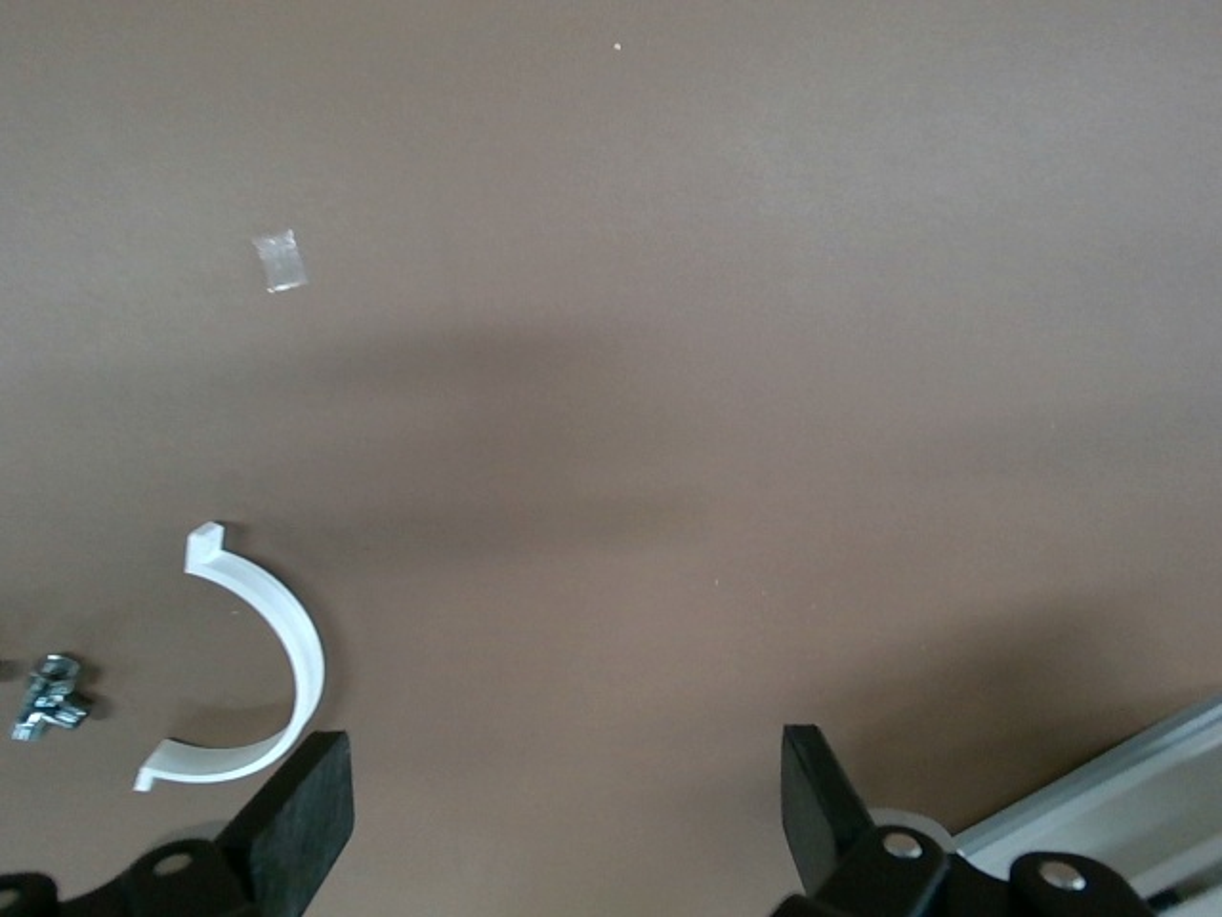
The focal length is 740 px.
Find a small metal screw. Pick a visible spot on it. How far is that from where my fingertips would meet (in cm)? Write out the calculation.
Where the fingertips would meet: pixel (570, 746), depth ≈ 16.4 cm
Small metal screw: pixel (52, 696), depth ≈ 47.3 cm
Forward = object depth − fingertip depth = 47.3 − 16.4 = 30.9 cm
Right of the fingertips ≈ -35.3 cm
Down from the fingertips ≈ 8.6 cm
Straight-line distance = √(forward² + right² + down²) = √(30.9² + (-35.3)² + 8.6²) = 47.7 cm
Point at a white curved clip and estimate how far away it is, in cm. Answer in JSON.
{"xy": [306, 663], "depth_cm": 46.3}
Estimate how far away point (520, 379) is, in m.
0.424
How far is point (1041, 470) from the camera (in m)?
0.434
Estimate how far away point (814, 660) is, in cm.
47.3
